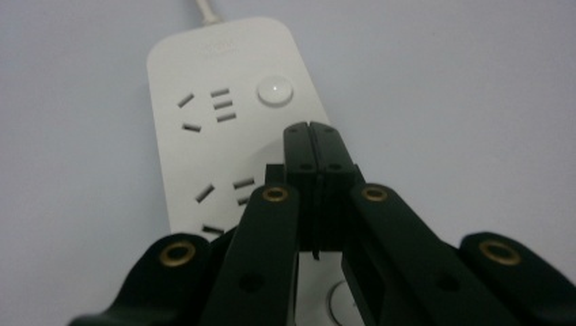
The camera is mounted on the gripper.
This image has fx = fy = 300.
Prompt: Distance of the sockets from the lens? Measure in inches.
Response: 4.8

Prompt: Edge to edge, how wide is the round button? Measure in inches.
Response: 0.6

